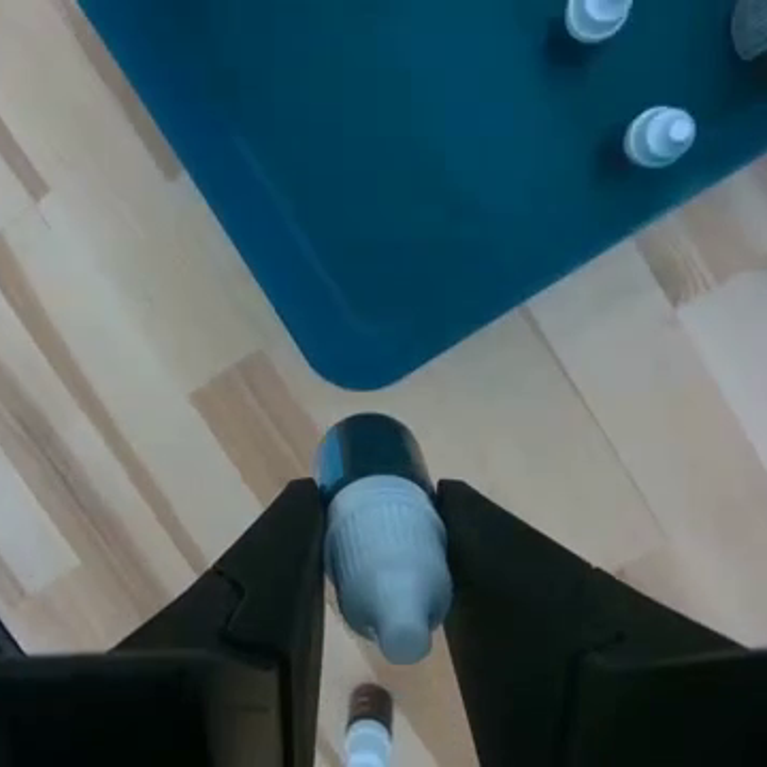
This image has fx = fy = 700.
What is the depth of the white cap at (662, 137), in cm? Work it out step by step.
Actual span ≈ 2.1 cm
Opposite edges: (625, 137), (695, 137)
Span in pixels = 695 − 625 = 70 px
Depth = focal length × actual span ÷ span in pixels = 700 × 2.1 ÷ 70 = 21.0 cm
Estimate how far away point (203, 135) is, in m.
0.236
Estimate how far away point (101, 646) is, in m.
0.324
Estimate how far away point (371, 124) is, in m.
0.260
